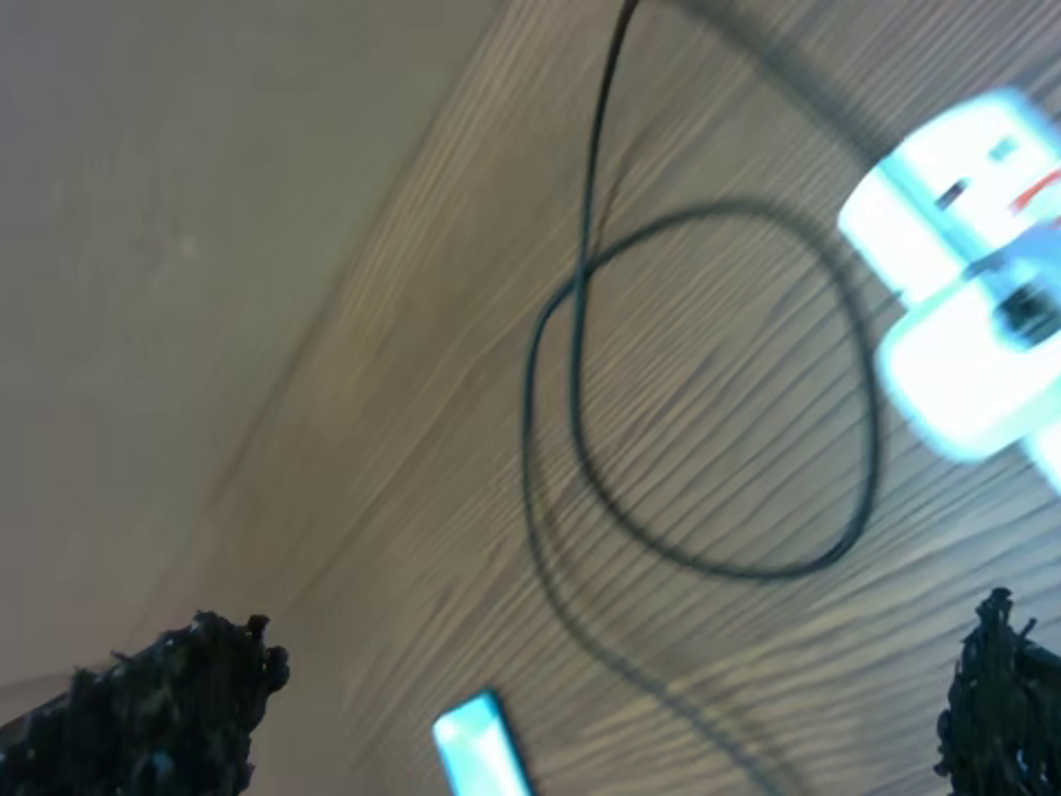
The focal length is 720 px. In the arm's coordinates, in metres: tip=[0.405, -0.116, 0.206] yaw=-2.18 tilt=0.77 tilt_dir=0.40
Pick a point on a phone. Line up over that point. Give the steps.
Phone: at (471, 732)
Going straight down, the gripper lands at: (993, 471)
Error right in the image ≈ -0.295 m
Error up in the image ≈ -0.197 m
Image right, in the arm's axes = (cos(yaw), sin(yaw)) = (cos(-2.18), sin(-2.18)) = (-0.572, -0.820)
Image up, in the arm's axes = (-sin(yaw), cos(yaw)) = (0.820, -0.572)
Move = error right · image right + error up · image up = -0.295 · (-0.572, -0.820) + (-0.197) · (0.820, -0.572) = (0.007, 0.355) m
Goal = tip + move = (0.405, -0.116) + (0.007, 0.355) = (0.412, 0.239) m
Length of the move = √(0.007² + 0.355²) = 0.355 m
Lined up before moving (within 0.02 m)? 0.355 ≥ 0.02, so no
